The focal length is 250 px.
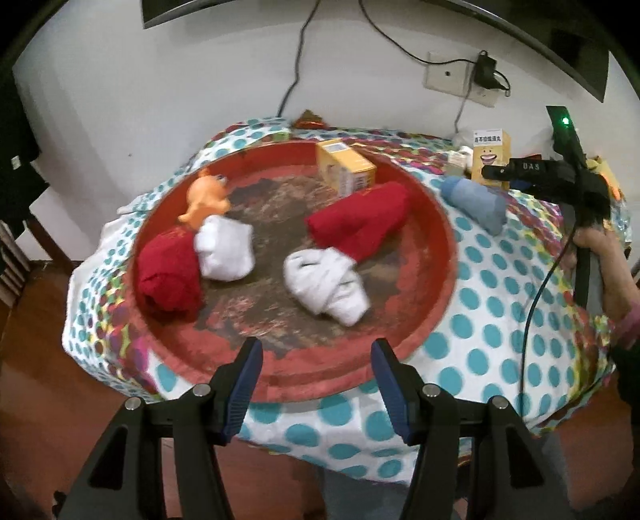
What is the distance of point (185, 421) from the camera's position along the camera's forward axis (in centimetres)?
5.7

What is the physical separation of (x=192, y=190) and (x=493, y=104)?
23.36 inches

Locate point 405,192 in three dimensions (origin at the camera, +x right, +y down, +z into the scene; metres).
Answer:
(0.081, -0.076, 0.204)

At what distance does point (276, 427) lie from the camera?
148mm

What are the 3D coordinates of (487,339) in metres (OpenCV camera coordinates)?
(0.156, 0.058, 0.177)

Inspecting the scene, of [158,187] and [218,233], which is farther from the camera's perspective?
[158,187]

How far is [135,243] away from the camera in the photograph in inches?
8.02

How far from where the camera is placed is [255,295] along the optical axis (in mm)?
210

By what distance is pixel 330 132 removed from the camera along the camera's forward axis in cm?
41.8

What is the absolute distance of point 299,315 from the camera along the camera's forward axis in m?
0.198

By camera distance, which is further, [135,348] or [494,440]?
[135,348]

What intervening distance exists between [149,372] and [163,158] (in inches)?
22.85

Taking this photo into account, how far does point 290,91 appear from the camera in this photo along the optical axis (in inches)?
15.16

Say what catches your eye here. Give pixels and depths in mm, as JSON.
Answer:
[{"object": "dotted cloth", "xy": [500, 320], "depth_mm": 188}, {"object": "orange toy", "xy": [206, 198], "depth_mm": 222}, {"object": "blue sock", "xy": [476, 203], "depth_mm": 250}, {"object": "round red tray", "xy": [448, 256], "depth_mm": 188}]

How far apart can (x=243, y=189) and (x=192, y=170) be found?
5.82 inches

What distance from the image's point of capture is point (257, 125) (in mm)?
393

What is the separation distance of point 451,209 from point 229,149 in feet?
1.178

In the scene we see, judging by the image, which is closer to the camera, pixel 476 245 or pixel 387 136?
pixel 476 245
